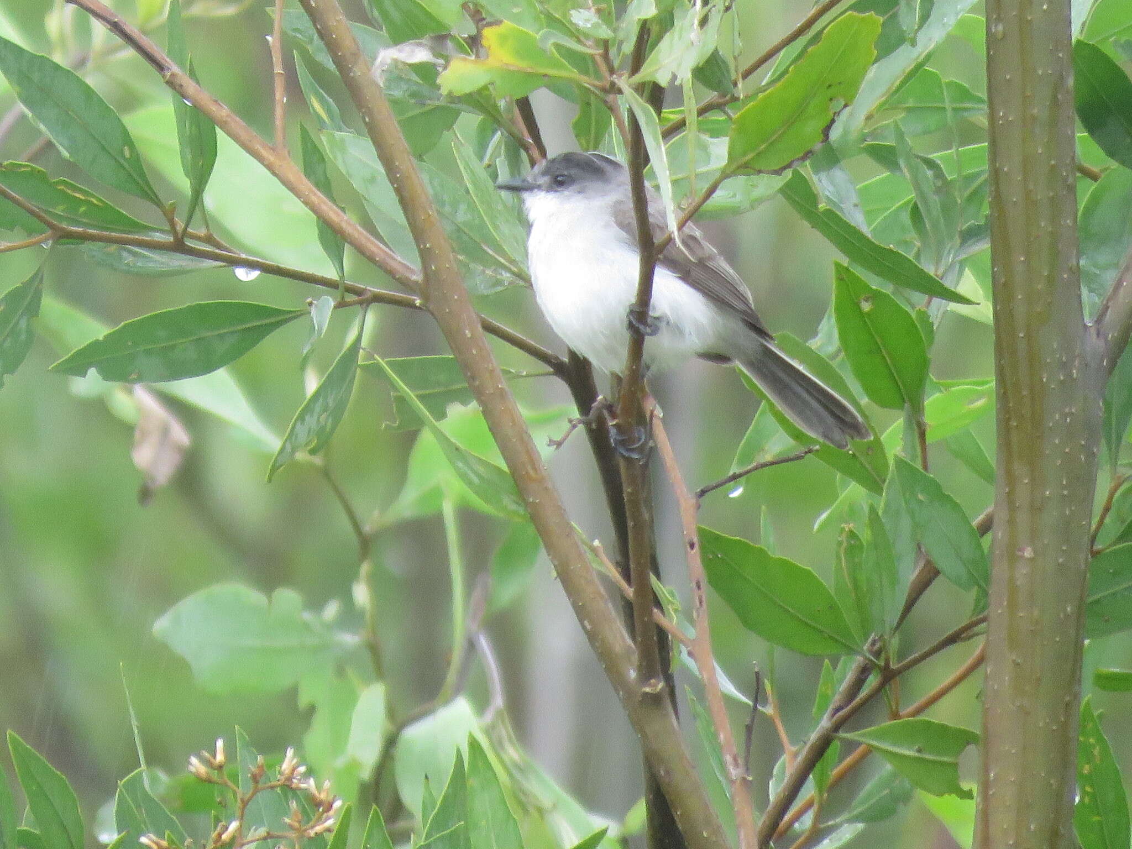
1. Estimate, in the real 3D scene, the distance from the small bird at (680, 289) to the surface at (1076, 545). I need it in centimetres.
24.5 cm.
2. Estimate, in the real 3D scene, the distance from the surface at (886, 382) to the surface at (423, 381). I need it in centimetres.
11.5 cm.
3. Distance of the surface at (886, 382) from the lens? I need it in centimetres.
43.3 cm.
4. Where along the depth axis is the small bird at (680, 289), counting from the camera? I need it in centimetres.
61.1 cm.
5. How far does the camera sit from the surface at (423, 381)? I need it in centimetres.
48.3 cm.
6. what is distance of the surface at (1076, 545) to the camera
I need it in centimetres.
38.2 cm.
